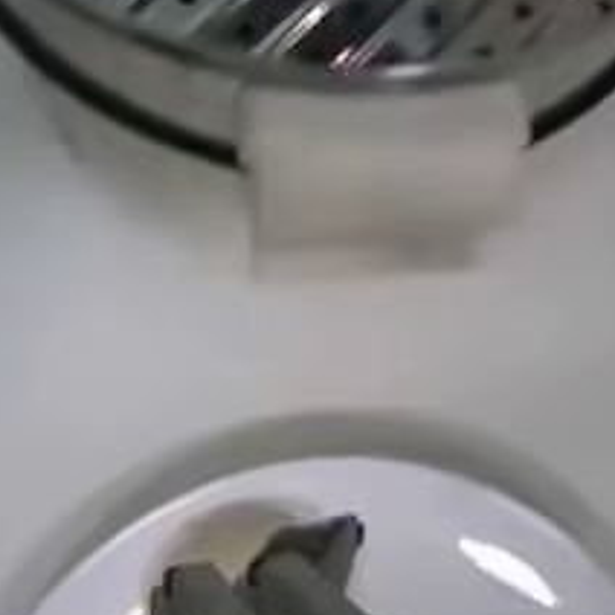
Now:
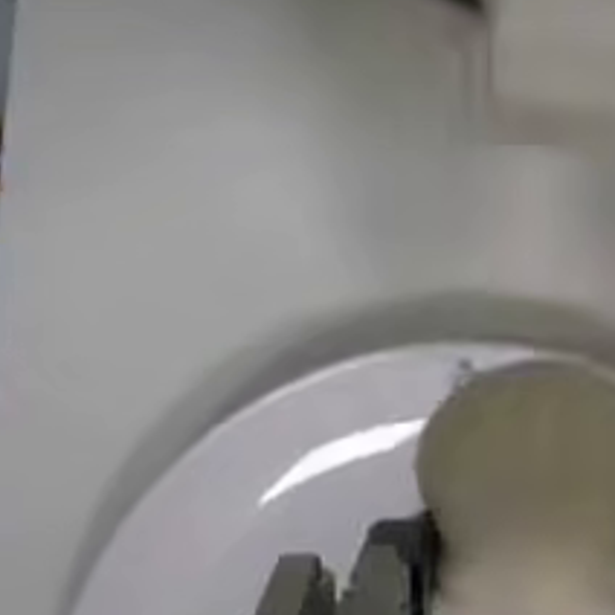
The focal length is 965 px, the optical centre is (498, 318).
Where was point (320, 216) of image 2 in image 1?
[140, 367]
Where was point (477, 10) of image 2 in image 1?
[243, 173]
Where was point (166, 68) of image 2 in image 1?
out of view
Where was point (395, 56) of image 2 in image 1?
[192, 215]
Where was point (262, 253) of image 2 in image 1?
[88, 410]
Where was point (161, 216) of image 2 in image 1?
out of view
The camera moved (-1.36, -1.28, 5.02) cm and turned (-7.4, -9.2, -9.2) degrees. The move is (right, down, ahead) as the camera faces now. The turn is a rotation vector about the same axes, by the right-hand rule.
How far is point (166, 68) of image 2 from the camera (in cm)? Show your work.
Same point in image 1: out of view, so can't triangulate
Depth by eye ≈ 41.5 cm
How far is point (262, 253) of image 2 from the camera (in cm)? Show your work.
Same point in image 1: (88, 410)
Lens distortion: small
Corrected for the turn = (88, 410) rotated by (7.4, 9.2, 9.2) degrees = (261, 233)
Disparity in y = 233 - 253 = -20 px
Pixels from centre = 233 - 318 = -85 px
Depth = (focal length × move down - pixels from centre × move ahead) / disparity = (965 × (-1.28) - (-85) × 5.02) / (-20) = (-1235.2 - (-426.7)) / (-20) = -808.5 / (-20) = 40.4 cm
